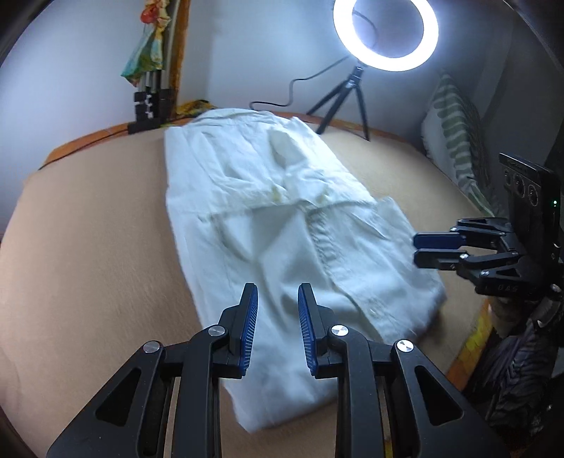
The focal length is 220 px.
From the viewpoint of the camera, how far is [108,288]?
0.130 m

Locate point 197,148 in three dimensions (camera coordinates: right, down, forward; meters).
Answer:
(-0.104, -0.112, 0.254)

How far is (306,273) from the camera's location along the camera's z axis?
6.51 inches

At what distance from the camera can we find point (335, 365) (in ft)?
0.207

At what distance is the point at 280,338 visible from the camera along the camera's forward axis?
13.4 centimetres

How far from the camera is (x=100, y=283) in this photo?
130 millimetres

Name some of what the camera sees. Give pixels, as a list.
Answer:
- ring light (386, 33)
- white shirt (282, 225)
- tan table (88, 246)

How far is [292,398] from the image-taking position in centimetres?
10.5

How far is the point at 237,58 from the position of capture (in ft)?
1.094

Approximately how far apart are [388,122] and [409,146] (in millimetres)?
115

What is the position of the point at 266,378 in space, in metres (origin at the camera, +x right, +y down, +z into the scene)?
(-0.006, 0.090, 0.112)

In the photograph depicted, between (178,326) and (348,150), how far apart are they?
1.339ft

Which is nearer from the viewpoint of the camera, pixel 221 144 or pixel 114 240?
pixel 114 240

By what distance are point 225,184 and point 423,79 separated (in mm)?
796

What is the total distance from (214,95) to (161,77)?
0.133 m

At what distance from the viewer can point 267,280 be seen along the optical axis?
160 millimetres

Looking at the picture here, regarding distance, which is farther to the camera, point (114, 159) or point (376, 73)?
point (376, 73)
